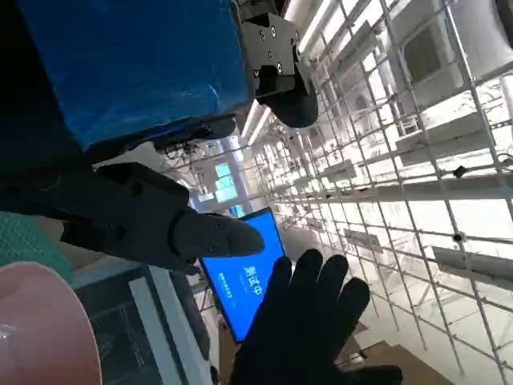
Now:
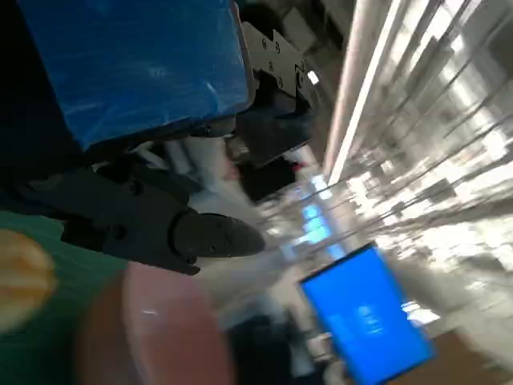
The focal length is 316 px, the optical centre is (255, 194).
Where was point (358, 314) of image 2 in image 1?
[246, 273]
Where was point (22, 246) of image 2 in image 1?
out of view
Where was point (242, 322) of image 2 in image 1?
[124, 271]
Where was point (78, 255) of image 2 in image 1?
out of view
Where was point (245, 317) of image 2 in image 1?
[129, 267]
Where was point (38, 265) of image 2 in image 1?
out of view
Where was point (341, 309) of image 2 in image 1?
[231, 267]
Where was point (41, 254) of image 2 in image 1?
out of view
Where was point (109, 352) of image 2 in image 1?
out of view
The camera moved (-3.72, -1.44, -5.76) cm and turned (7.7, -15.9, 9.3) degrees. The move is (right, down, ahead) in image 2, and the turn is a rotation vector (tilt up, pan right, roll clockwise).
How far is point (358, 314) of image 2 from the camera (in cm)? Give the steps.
In image 1: (246, 273)
Lens distortion: small
Without the rotation = (246, 273) rotated by (-7.7, 15.9, -9.3) degrees = (355, 317)
Shift in x = 355 − 358 = -3 px, too small to triangulate
Depth by eye ≈ 119.8 cm
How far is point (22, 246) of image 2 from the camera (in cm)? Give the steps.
In image 1: out of view, so can't triangulate
Depth by eye ≈ 23.4 cm
